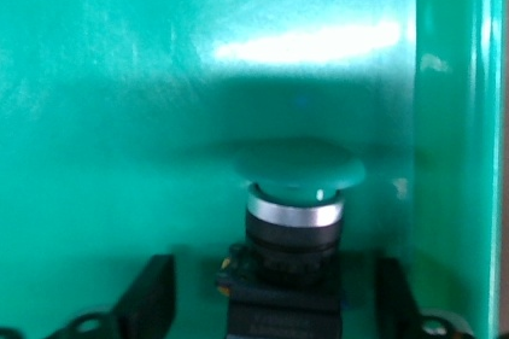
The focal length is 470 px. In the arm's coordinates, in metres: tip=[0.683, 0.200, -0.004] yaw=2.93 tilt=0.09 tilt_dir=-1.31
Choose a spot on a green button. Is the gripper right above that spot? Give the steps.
Green button: at (284, 234)
Spot straight below the gripper: (278, 279)
Offset right in the image: about 0.004 m
Offset up in the image: about 0.025 m
Image right, in the arm's axes = (cos(yaw), sin(yaw)) = (cos(2.93), sin(2.93)) = (-0.978, 0.210)
Image up, in the arm's axes = (-sin(yaw), cos(yaw)) = (-0.210, -0.978)
Move = offset right * image right + offset up * image up = 0.004 * (-0.978, 0.210) + 0.025 * (-0.210, -0.978) = (-0.009, -0.024) m
Target = tip + move = (0.683, 0.200) + (-0.009, -0.024) = (0.674, 0.176) m
Length of the move = sqrt((-0.009)^2 + (-0.024)^2) = 0.026 m
Lined up (within 0.02 m)? 0.026 >= 0.02, so no
